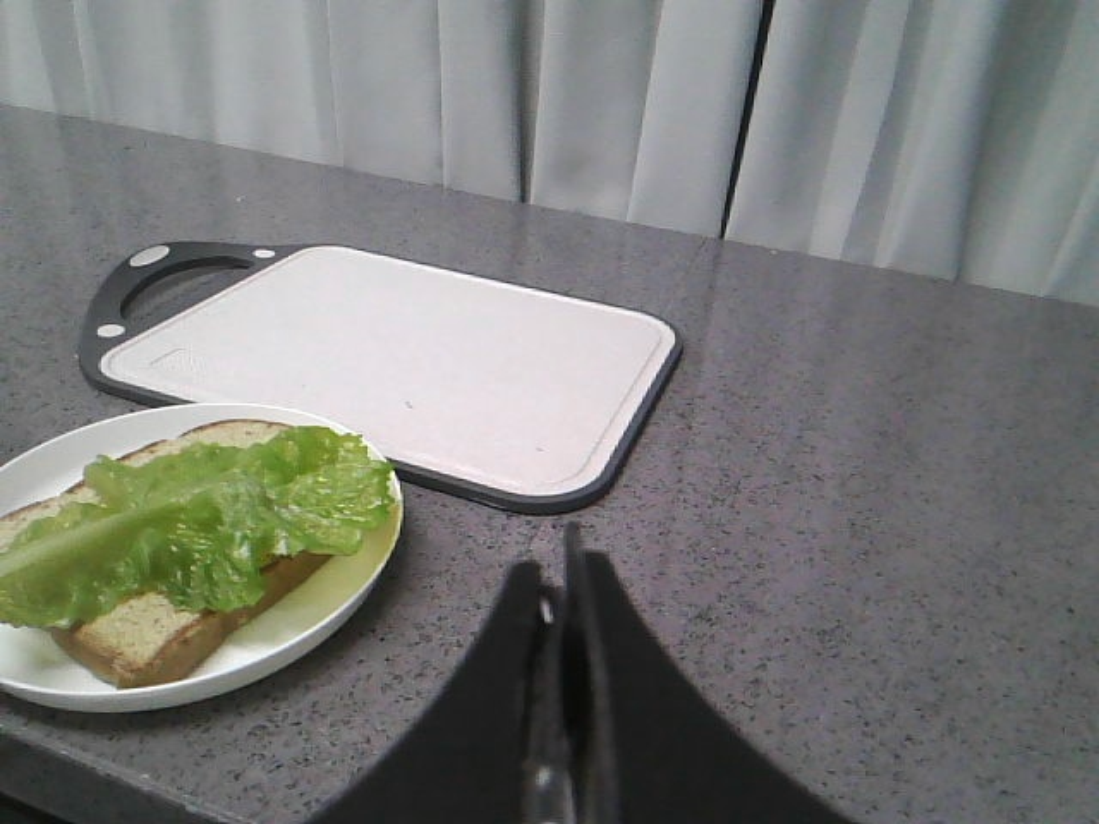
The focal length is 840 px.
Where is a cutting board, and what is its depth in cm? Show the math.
Position in the image: (505, 395)
Opposite edges: (92, 303), (642, 425)
Apparent size = sqrt((642 - 92)**2 + (425 - 303)**2) = 563 px
Physical size ~ 35.8 cm
Distance = focal length * physical size / apparent size = 840 * 35.8 / 563 = 53.4 cm
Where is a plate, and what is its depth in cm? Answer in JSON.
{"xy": [40, 673], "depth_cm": 30.6}
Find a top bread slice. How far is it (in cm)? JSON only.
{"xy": [146, 642], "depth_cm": 30.0}
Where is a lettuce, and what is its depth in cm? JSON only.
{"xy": [189, 524], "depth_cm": 33.0}
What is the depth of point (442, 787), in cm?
6.6
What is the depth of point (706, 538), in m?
0.407
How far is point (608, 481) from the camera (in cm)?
43.2
